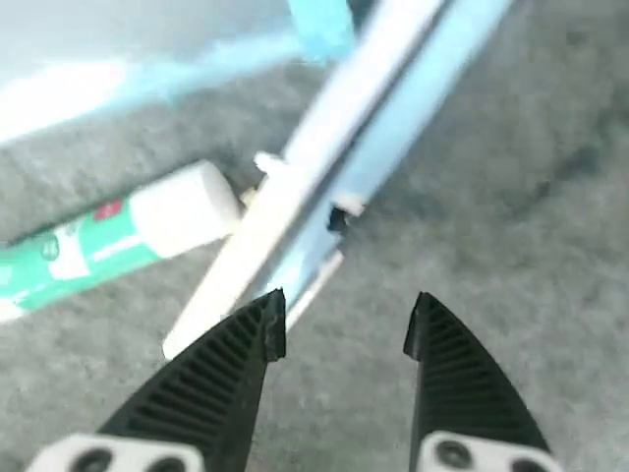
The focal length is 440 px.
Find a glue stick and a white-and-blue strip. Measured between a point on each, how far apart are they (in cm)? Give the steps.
Glue stick: pixel (108, 242), depth ≈ 12.1 cm
White-and-blue strip: pixel (295, 196), depth ≈ 11.9 cm
Difference across the image ≈ 5.2 cm
Depth difference = 12.1 - 11.9 = 0.2 cm
Distance = √(difference across the image² + depth difference²) = √(5.2² + 0.2²) = 5.2 cm
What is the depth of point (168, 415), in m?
0.083
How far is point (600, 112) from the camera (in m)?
0.118
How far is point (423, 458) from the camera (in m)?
0.072
